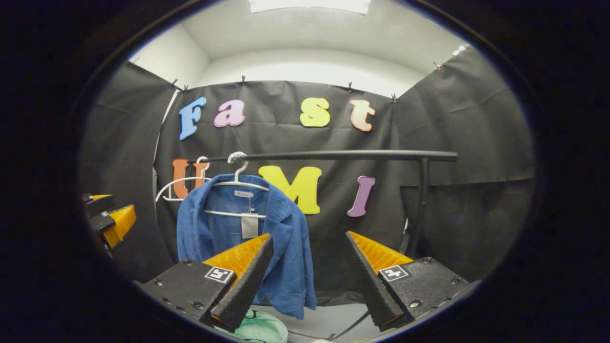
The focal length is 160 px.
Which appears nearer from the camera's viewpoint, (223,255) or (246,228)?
(223,255)

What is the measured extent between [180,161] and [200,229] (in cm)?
68.7

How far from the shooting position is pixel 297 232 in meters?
0.394

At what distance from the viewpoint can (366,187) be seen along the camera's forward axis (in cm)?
91.4

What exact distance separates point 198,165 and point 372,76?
167.0 centimetres

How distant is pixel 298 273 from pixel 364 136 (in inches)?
36.86

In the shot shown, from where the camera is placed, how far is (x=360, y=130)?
92.8 centimetres

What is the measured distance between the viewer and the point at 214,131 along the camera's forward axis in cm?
78.8

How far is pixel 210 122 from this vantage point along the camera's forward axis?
30.65 inches

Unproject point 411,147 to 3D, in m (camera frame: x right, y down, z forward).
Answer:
(0.680, -0.202, 0.788)

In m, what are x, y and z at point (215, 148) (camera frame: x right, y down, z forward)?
(-0.550, -0.184, 0.792)

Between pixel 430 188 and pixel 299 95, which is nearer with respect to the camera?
pixel 430 188

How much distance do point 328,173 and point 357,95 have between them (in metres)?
0.728

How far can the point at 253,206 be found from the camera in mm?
420

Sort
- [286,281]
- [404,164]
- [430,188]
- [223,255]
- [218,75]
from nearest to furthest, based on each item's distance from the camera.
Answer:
[223,255], [286,281], [430,188], [404,164], [218,75]

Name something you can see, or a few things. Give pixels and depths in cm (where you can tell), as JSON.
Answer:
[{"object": "blue jacket", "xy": [293, 257], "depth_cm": 35.7}, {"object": "black rail", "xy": [333, 155], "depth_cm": 26.7}, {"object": "empty white hanger", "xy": [178, 188]}, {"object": "pale green laundry hamper", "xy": [262, 327]}]

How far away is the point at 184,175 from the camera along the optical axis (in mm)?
718

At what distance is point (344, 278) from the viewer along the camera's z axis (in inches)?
34.81
